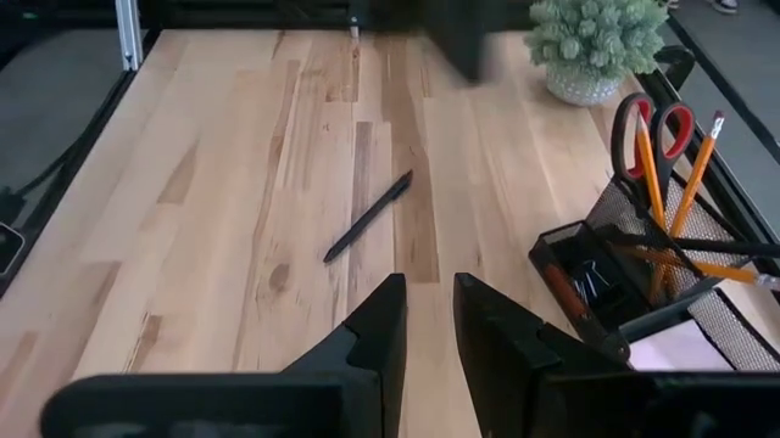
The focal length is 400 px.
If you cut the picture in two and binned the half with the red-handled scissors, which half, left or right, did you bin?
right
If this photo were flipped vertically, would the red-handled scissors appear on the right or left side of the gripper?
right
